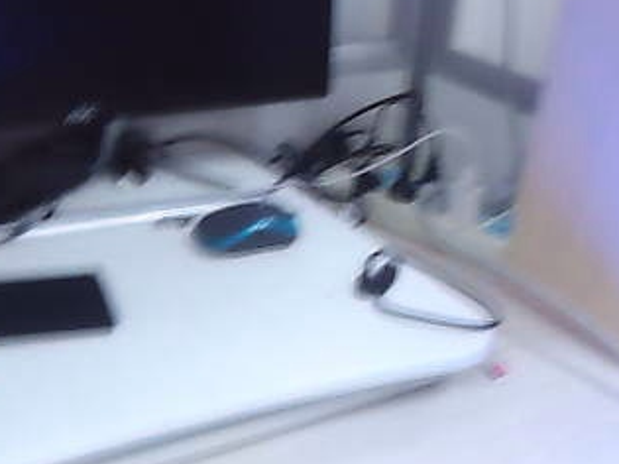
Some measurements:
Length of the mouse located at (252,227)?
0.095 m
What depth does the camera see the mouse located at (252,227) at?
0.795 m
